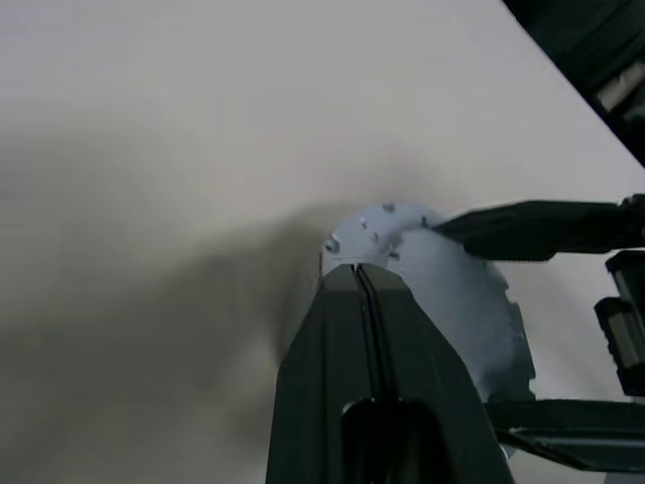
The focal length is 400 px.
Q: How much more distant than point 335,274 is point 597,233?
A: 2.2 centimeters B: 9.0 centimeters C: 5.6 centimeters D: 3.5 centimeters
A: C
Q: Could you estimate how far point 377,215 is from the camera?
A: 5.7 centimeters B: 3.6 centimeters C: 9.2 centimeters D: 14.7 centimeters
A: D
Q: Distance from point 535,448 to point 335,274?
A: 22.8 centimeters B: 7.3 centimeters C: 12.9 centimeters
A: B
